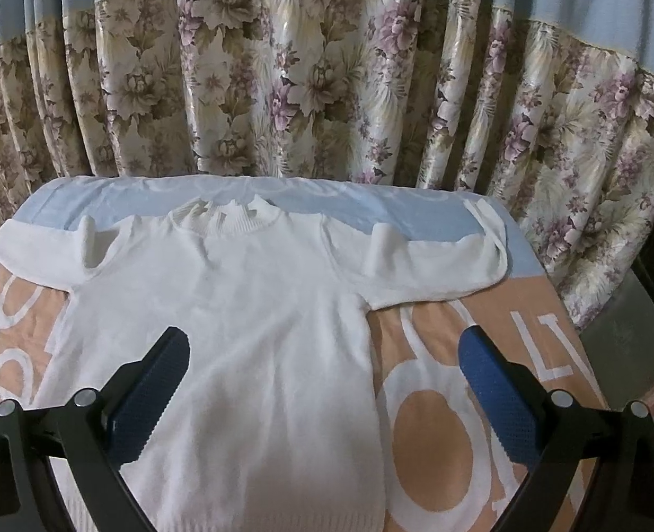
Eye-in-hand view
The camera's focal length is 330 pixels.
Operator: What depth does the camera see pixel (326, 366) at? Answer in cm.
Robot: 32.7 cm
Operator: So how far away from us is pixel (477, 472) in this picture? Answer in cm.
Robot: 24.6 cm
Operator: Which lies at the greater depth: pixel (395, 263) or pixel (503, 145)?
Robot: pixel (503, 145)
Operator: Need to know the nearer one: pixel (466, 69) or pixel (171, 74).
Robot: pixel (466, 69)
